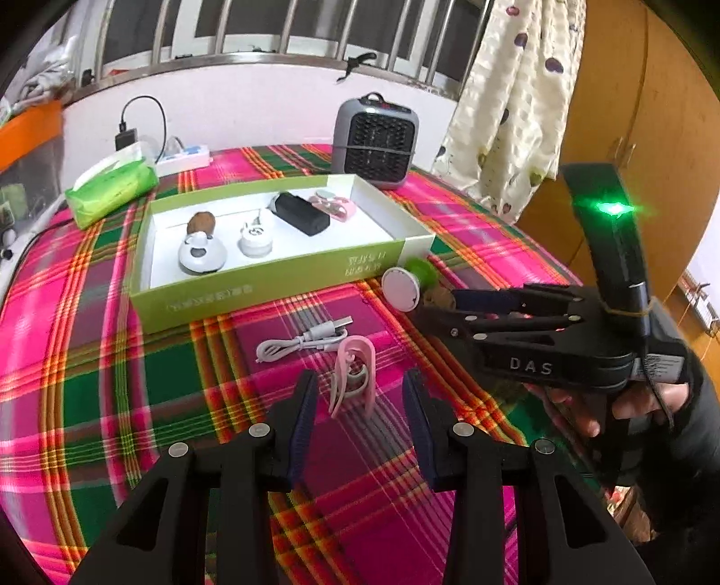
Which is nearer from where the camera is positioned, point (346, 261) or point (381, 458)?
point (381, 458)

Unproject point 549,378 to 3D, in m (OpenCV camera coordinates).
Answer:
(0.084, 0.032, 0.099)

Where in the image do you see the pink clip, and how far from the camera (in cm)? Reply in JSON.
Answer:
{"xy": [353, 380], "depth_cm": 14.9}

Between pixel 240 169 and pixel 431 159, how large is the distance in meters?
0.627

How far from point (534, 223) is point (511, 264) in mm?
767

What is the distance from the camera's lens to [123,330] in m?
0.143

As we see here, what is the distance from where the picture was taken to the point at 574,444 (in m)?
0.142

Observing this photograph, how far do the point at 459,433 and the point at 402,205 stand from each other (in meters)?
0.336

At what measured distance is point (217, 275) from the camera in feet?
0.488

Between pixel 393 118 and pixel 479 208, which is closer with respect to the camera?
pixel 393 118

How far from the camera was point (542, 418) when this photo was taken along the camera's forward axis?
15.9 centimetres

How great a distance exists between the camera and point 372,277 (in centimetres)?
23.1

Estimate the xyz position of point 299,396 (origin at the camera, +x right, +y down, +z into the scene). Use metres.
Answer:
(-0.022, 0.033, 0.096)

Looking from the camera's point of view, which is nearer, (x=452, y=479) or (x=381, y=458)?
(x=452, y=479)

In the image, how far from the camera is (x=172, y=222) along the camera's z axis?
228 millimetres

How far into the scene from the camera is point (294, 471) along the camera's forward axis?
68 mm

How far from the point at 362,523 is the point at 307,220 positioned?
0.242 meters

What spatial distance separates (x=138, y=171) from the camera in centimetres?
25.2
